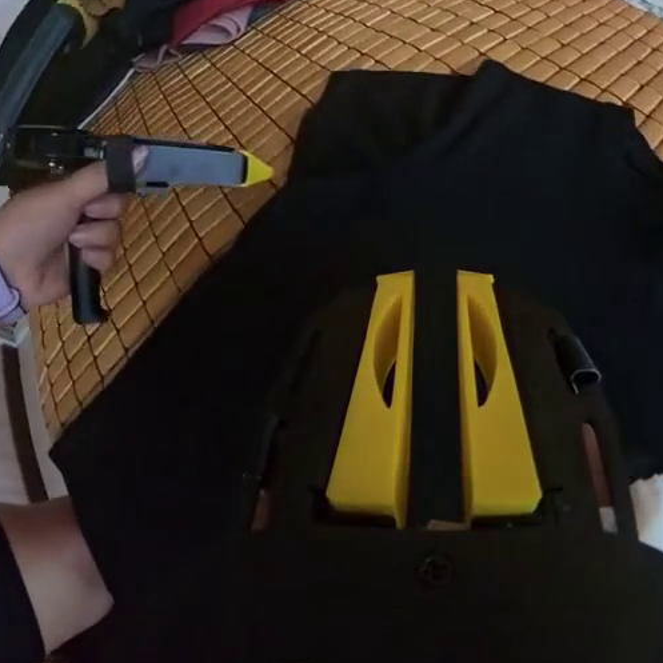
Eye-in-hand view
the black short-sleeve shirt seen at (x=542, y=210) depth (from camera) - 21.1 cm.
